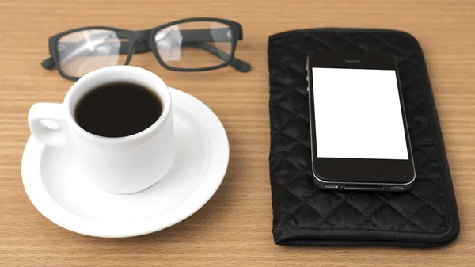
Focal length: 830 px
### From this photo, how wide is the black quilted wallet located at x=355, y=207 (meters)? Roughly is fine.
I'd put it at 0.11 m.

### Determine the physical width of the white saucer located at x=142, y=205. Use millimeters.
It's about 118 mm across.

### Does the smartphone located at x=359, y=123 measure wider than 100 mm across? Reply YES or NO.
NO

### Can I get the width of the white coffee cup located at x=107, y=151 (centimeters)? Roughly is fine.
7 cm wide.

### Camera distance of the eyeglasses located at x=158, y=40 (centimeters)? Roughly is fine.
Roughly 59 cm.

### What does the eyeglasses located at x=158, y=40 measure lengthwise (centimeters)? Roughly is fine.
Roughly 14 cm at its longest.

